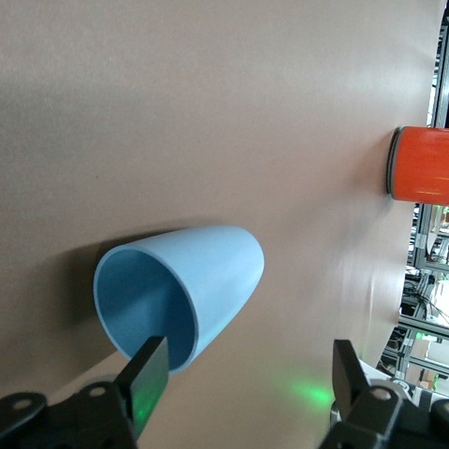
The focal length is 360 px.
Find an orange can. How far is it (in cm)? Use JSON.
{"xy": [440, 166], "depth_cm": 78.8}
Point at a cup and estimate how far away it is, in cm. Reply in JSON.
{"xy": [163, 290], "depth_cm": 25.7}
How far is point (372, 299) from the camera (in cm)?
96.6
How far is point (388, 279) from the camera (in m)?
1.136
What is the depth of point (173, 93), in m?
0.246
